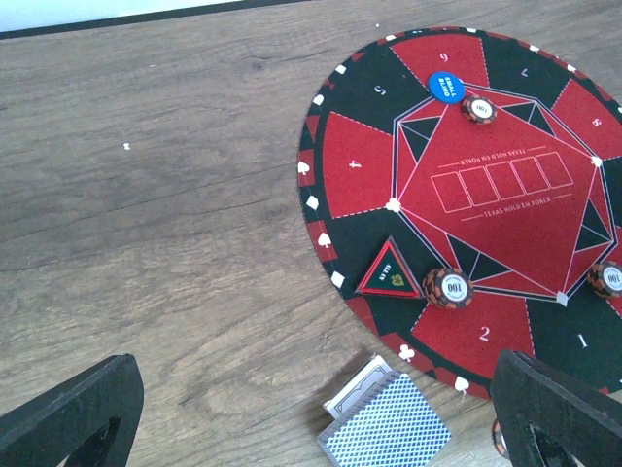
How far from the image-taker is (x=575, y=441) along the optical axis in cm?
6.6

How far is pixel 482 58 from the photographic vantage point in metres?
0.51

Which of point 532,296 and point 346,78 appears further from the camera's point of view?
point 346,78

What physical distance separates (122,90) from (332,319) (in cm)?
33.2

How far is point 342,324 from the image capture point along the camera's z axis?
14.20 inches

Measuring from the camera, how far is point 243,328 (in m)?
0.34

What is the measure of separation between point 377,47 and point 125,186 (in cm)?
35.3

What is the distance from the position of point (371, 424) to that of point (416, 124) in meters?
0.33

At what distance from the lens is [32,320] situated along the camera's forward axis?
0.32 metres

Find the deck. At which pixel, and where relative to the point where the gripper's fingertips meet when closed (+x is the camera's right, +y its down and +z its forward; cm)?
(389, 428), offset (5.8, 11.6, 20.3)

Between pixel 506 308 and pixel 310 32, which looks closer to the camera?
pixel 506 308

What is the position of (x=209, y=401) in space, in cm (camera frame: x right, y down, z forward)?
(-8.9, 13.9, 31.9)

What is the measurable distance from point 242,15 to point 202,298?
1.183ft

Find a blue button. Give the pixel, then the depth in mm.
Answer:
(445, 86), 482 mm

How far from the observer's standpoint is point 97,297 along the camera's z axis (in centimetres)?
33.4

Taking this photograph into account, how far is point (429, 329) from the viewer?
1.213 feet

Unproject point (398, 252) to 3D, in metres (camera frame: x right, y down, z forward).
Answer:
(0.086, 0.016, 0.391)

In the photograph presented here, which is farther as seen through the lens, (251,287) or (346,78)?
(346,78)

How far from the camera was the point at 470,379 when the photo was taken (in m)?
0.36
